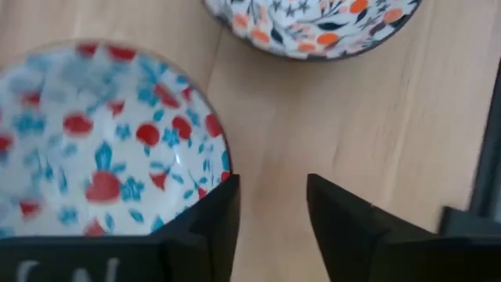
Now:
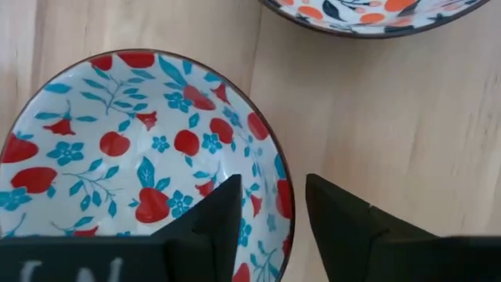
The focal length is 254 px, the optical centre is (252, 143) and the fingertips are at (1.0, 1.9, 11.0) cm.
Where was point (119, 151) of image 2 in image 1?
[81, 134]
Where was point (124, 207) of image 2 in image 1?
[75, 186]
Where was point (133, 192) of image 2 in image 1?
[87, 172]
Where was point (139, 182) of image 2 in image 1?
[95, 165]
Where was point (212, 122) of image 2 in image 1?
[175, 119]
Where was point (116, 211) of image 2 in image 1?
[66, 189]
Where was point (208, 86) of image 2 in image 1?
[177, 87]
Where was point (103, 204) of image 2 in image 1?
[53, 181]
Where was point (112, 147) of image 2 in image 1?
[74, 129]
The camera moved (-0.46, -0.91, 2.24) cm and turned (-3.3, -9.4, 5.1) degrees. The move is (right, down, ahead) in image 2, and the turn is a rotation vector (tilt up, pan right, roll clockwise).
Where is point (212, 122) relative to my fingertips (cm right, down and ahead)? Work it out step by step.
In image 1: (175, 119)
Lens distortion: small
Without the rotation = (175, 119) rotated by (3.3, 9.4, -5.1) degrees = (216, 110)
Shift in y = 110 - 122 = -12 px
Pixels from centre = 110 - 143 = -33 px
Depth = (focal length × move down - pixels from centre × move ahead) / shift = (254 × (-0.91) - (-33) × 2.24) / (-12) = (-231.14 - (-73.92)) / (-12) = -157.22 / (-12) = 13.1 cm
Right of the camera = (x - centre x) × depth / focal length = (212 - 252) × 13.1 / 254 = -2.1 cm
Down from the camera = (y - centre y) × depth / focal length = (122 - 143) × 13.1 / 254 = -1.1 cm
Offset = (right, down, depth) - fingertips = (-2.1, -1.1, 13.1) - (1.0, 1.9, 11.0) = (-3.1, -3.0, 2.1) cm
Between the fingers? no
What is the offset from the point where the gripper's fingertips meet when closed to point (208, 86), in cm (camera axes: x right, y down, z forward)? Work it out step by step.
In image 1: (177, 87)
Lens distortion: small
Without the rotation = (177, 87) rotated by (3.3, 9.4, -5.1) degrees = (215, 79)
Shift in x = 215 - 208 = 7 px, too small to triangulate
Estimated depth ≈ 10.1 cm
Right of the camera = (x - centre x) × depth / focal length = (208 - 252) × 10.1 / 254 = -1.7 cm
Down from the camera = (y - centre y) × depth / focal length = (86 - 143) × 10.1 / 254 = -2.3 cm
Offset = (right, down, depth) - fingertips = (-1.7, -2.3, 10.1) - (1.0, 1.9, 11.0) = (-2.7, -4.2, -0.9) cm
Between the fingers? no
